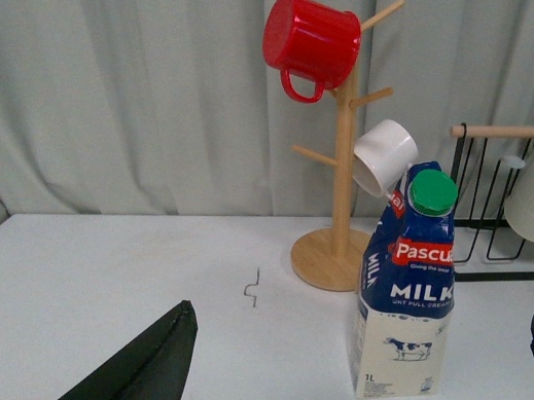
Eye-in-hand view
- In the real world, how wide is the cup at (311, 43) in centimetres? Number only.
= 8.9
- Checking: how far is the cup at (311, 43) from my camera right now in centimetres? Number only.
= 35.4
